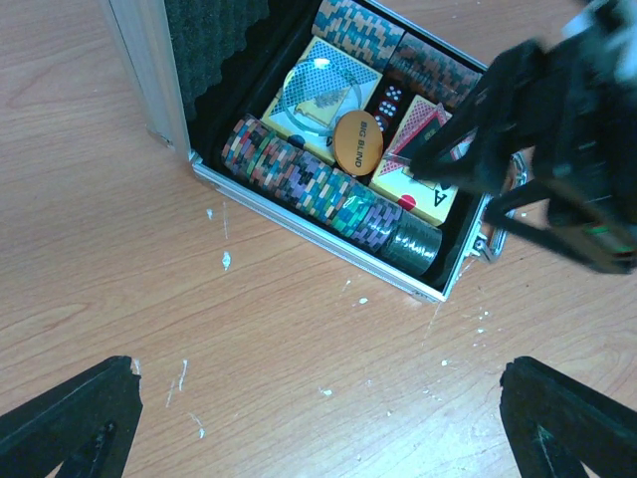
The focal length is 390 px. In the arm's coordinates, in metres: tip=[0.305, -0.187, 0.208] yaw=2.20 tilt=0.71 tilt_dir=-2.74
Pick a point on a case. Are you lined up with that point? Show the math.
Case: pixel (299, 214)
Going straight down, the gripper lands at: (271, 355)
Error right in the picture ≈ 0.017 m
Error up in the picture ≈ 0.100 m
Picture right, in the arm's axes = (cos(yaw), sin(yaw)) = (cos(2.20), sin(2.20)) = (-0.589, 0.808)
Picture up, in the arm's axes = (-sin(yaw), cos(yaw)) = (-0.808, -0.589)
Move = error right · picture right + error up · picture up = 0.017 · (-0.589, 0.808) + 0.100 · (-0.808, -0.589) = (-0.091, -0.045) m
New position = tip + move = (0.305, -0.187) + (-0.091, -0.045) = (0.214, -0.232) m
Distance to move = √((-0.091)² + (-0.045)²) = 0.102 m
Lined up (within 0.02 m)? 0.102 ≥ 0.02, so no
